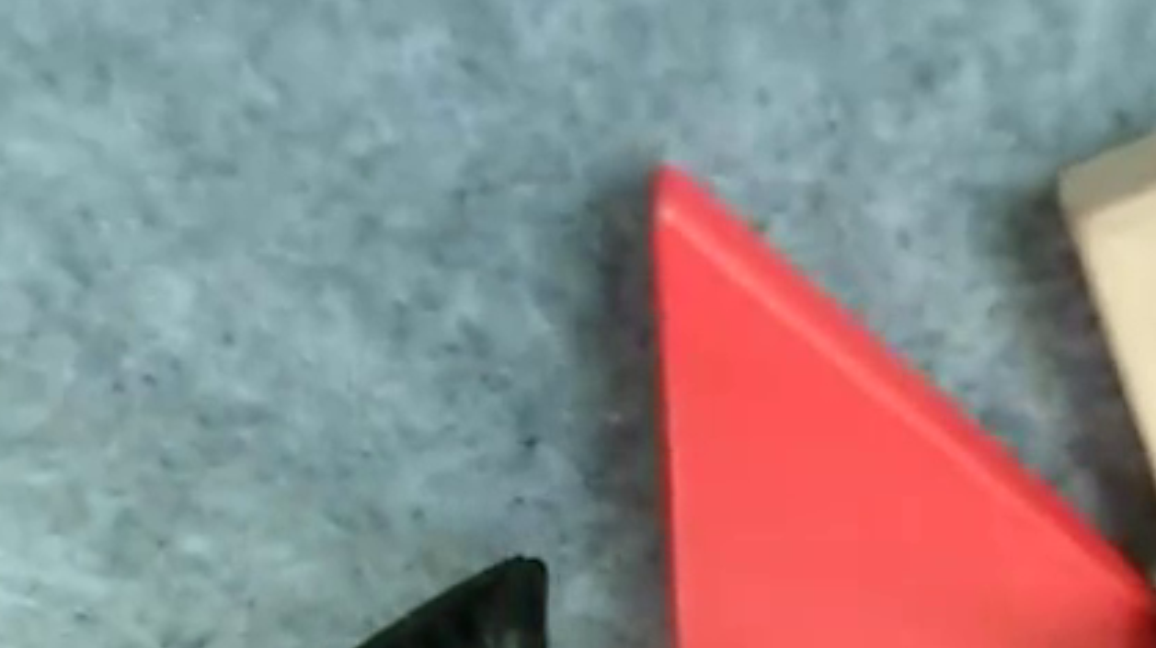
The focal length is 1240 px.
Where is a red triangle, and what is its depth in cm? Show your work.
Position in the image: (898, 610)
Edges: (672, 560), (1105, 543)
Size in the image = sqrt((1105 - 672)**2 + (560 - 543)**2) = 433 px
Physical size ~ 3.9 cm
Depth = focal length * physical size / size in the image = 1240 * 3.9 / 433 = 11.2 cm
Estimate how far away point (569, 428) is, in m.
0.111
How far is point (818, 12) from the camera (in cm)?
9.0
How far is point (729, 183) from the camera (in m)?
0.098
